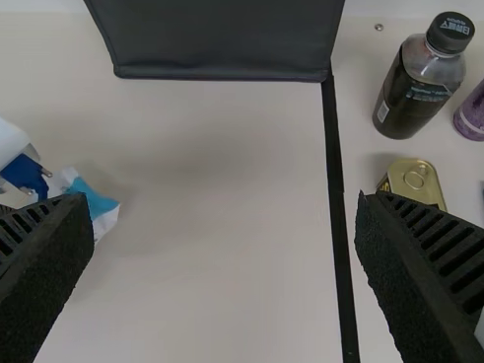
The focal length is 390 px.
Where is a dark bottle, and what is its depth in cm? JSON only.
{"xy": [427, 70], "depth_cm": 39.5}
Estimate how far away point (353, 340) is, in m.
0.403
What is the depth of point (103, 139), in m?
0.498
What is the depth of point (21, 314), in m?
0.076
